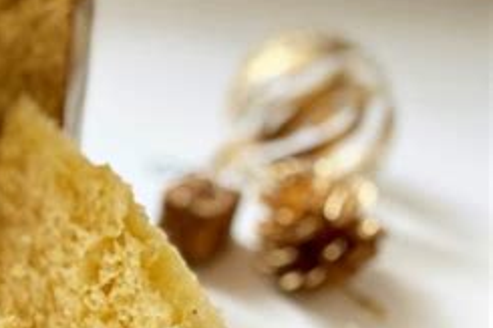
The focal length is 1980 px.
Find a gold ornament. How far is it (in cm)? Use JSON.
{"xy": [308, 107], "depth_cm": 76.3}
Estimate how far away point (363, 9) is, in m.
0.963
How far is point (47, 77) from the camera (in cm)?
66.9
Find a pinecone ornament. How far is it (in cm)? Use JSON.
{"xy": [314, 228], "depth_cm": 69.6}
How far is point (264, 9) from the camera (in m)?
0.963
